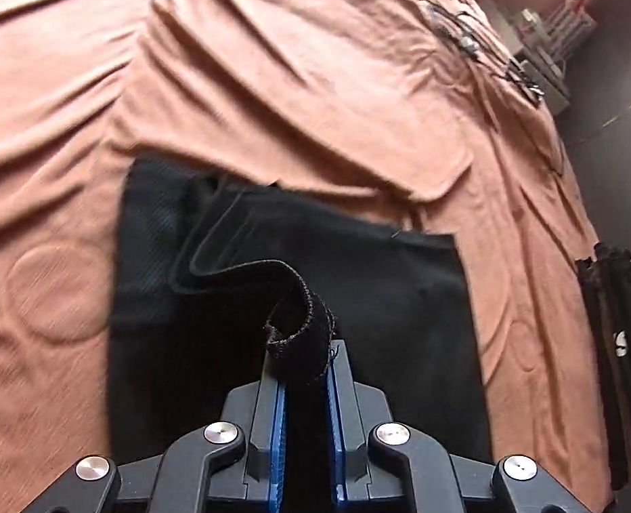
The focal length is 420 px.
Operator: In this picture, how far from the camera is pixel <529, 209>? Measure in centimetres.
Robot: Roughly 52.4 cm.
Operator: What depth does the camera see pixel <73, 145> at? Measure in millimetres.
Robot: Roughly 198 mm.
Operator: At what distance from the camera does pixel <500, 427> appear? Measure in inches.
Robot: Roughly 12.1 in.
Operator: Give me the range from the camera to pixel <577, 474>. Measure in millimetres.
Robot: Roughly 355 mm.
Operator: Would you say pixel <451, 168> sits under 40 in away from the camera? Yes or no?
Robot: Yes.
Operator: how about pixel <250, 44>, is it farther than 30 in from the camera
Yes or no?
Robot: No.
